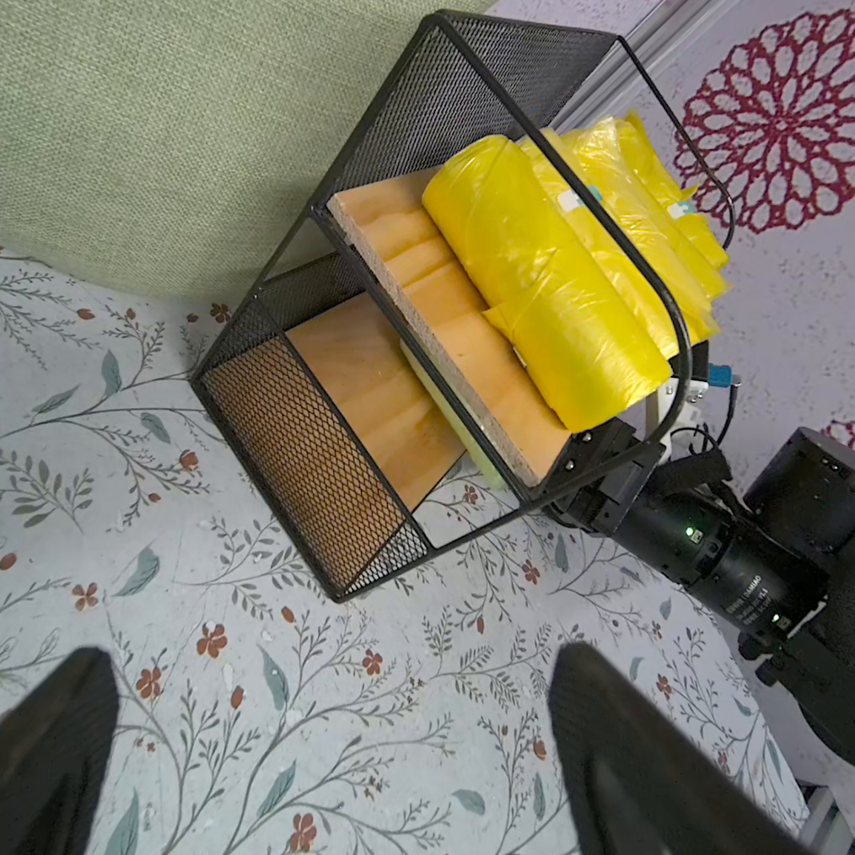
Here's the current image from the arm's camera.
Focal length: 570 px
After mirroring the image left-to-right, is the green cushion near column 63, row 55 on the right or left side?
right
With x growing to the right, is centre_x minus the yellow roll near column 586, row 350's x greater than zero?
no
